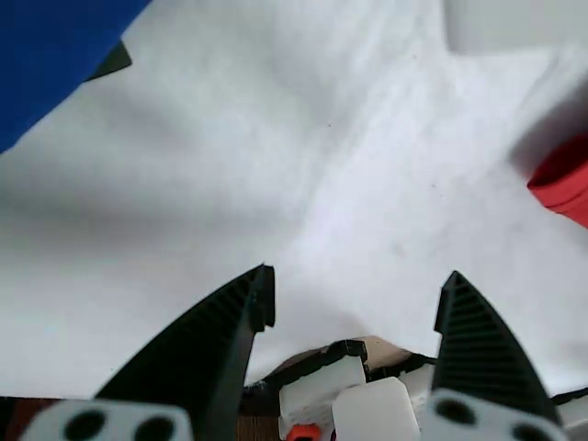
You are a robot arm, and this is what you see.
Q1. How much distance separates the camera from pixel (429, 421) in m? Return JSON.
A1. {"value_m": 0.073}

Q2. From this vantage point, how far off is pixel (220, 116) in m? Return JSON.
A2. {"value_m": 0.128}

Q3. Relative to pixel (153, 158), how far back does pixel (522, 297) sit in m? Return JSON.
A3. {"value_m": 0.083}

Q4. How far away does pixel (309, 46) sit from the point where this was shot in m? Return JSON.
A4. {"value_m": 0.116}

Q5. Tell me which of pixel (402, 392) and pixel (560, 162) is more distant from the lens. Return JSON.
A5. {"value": "pixel (402, 392)"}

